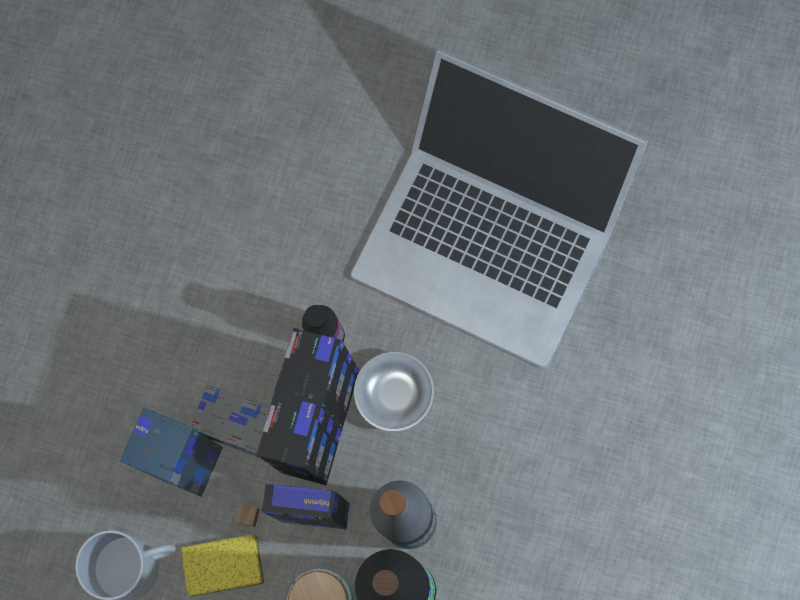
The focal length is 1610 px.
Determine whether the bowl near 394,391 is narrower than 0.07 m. No
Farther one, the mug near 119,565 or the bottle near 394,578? The mug
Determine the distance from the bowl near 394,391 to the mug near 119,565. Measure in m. Roughly 0.45 m
